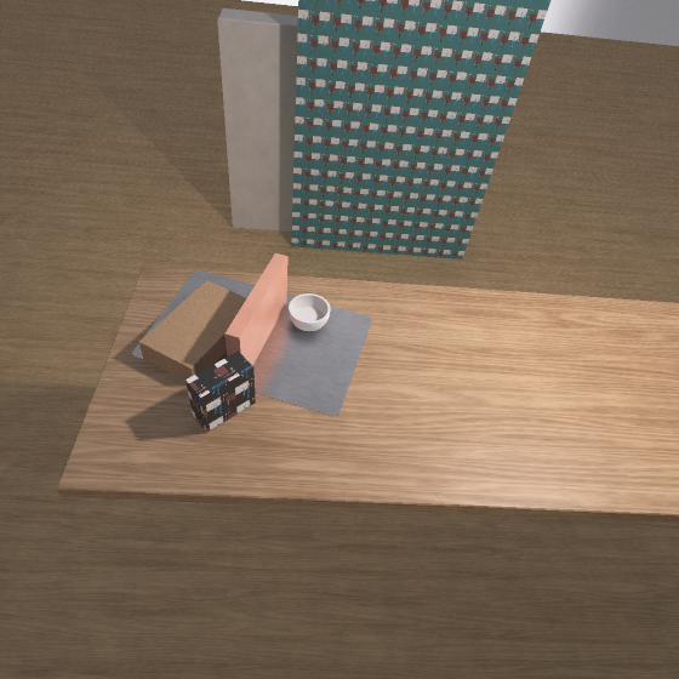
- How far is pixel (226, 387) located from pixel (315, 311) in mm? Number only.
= 308
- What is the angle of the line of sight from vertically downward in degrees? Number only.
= 42
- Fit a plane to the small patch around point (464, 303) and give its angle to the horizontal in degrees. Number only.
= 0
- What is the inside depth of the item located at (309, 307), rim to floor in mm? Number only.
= 28
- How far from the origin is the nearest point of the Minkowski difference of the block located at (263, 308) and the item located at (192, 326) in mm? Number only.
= 15
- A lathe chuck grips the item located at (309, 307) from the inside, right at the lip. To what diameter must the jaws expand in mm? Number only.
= 72
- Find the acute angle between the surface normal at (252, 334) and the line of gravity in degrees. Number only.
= 90
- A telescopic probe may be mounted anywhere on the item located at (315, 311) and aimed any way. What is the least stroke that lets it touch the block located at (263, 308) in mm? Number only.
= 16
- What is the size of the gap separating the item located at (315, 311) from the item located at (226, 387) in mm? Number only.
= 168
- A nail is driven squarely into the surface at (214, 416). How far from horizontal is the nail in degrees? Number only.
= 0
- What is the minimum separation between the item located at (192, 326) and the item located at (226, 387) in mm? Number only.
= 52
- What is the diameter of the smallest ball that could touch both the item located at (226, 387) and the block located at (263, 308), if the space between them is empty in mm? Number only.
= 8
